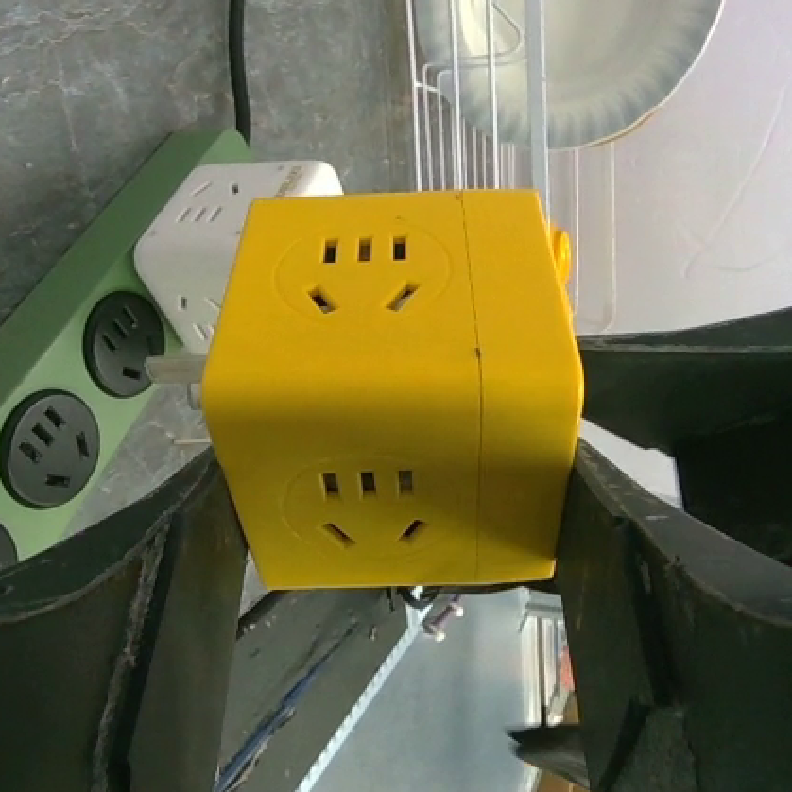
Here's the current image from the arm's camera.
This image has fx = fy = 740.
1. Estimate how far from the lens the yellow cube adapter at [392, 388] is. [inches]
The depth of the yellow cube adapter at [392, 388] is 4.4 inches.
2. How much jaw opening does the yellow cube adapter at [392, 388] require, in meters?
The yellow cube adapter at [392, 388] is roughly 0.057 meters across.
